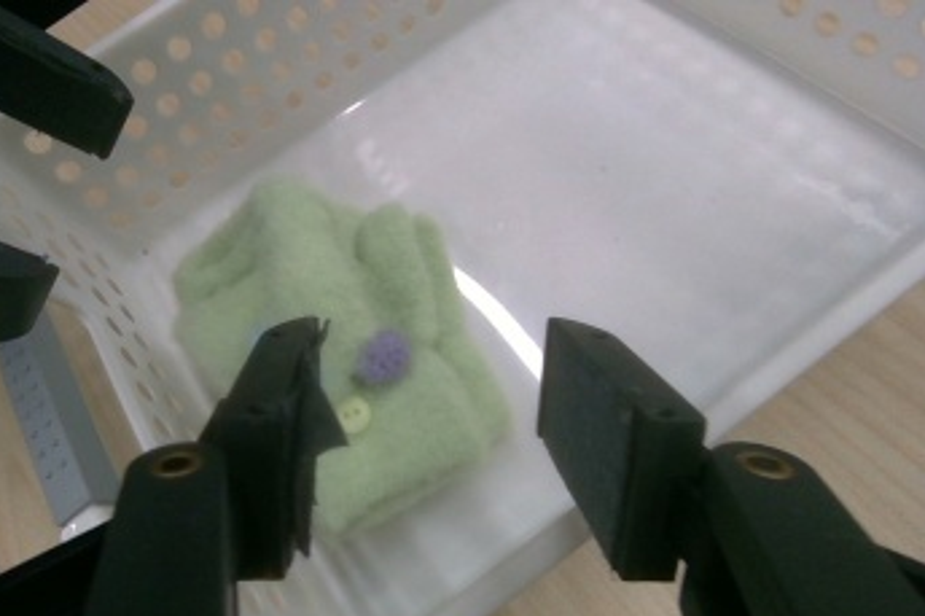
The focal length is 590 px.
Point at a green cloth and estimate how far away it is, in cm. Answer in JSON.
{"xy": [305, 256], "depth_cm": 17.0}
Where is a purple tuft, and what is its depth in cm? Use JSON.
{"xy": [385, 356], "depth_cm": 16.8}
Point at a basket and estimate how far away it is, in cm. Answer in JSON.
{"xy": [670, 160], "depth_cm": 22.4}
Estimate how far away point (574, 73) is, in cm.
25.1
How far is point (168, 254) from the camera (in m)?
0.260
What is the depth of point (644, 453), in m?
0.066
